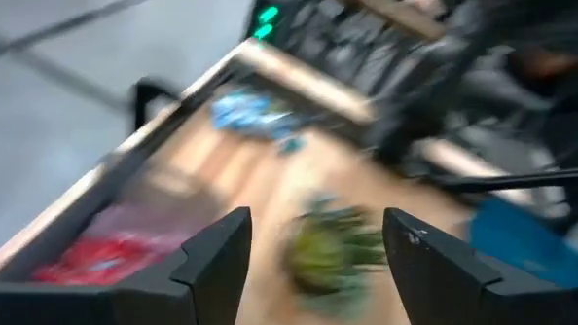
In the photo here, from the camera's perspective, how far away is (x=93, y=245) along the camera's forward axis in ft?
1.060

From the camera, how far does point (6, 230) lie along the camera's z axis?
1.076m

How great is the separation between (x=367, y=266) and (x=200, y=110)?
1.209 feet

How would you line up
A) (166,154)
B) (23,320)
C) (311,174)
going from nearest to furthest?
(23,320) → (166,154) → (311,174)

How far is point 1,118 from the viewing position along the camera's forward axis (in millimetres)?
1352

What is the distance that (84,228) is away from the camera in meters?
0.337

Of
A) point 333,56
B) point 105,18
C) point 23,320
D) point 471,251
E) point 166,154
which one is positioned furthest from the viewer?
point 333,56

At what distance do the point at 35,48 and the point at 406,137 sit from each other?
200.1cm

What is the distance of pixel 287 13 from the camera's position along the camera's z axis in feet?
5.488

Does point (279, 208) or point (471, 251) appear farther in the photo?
point (279, 208)

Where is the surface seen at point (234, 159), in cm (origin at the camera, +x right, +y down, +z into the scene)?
(-8.7, -0.5, 50.2)

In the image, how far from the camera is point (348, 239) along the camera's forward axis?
0.363m

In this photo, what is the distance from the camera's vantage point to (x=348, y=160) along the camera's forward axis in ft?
1.967

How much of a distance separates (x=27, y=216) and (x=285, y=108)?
1.105 metres

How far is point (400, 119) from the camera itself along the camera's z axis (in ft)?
1.864

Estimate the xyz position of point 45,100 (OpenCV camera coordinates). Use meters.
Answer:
(-1.152, -0.292, 1.490)

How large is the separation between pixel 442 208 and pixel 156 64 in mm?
1874

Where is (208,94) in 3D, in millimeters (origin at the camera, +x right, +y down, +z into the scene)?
(-144, -121, 569)

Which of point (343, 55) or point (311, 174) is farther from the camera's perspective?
point (343, 55)

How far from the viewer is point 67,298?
0.112ft

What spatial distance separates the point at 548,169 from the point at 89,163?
5.053 ft

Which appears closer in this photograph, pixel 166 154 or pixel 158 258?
pixel 158 258

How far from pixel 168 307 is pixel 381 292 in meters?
0.448
